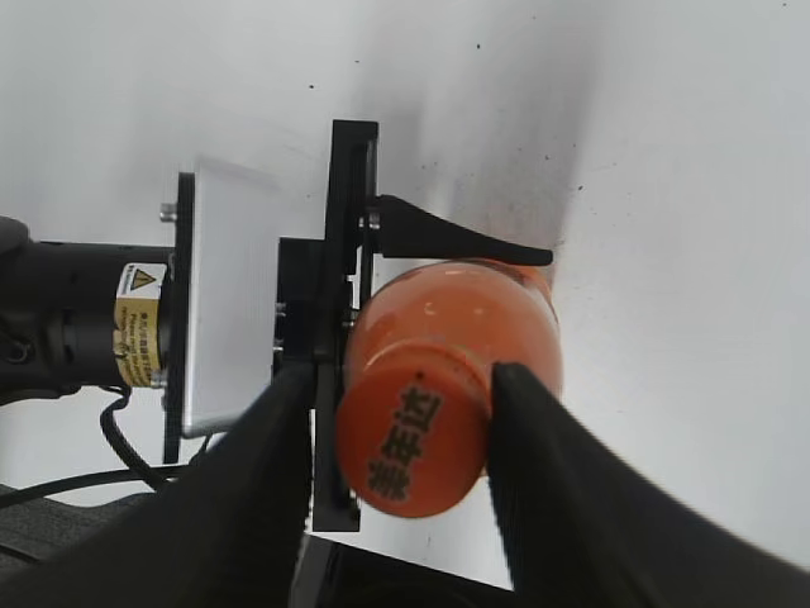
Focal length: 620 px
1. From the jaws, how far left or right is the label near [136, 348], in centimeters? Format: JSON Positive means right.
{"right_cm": -9.2}
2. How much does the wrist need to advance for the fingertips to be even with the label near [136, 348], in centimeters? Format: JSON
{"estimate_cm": 9.2}
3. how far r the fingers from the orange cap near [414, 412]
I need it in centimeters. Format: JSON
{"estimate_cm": 0.8}
